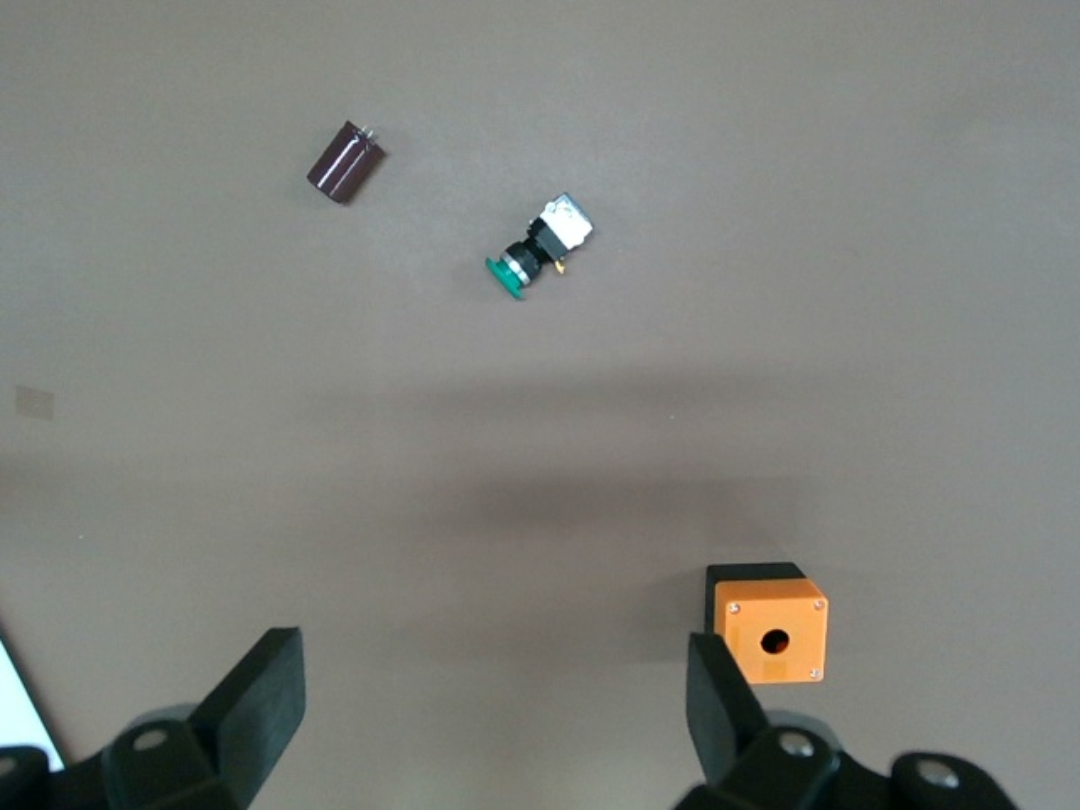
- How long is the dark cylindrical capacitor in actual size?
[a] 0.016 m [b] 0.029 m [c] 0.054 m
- [c] 0.054 m
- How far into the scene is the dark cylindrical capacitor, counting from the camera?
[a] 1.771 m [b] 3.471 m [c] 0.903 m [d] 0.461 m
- [d] 0.461 m
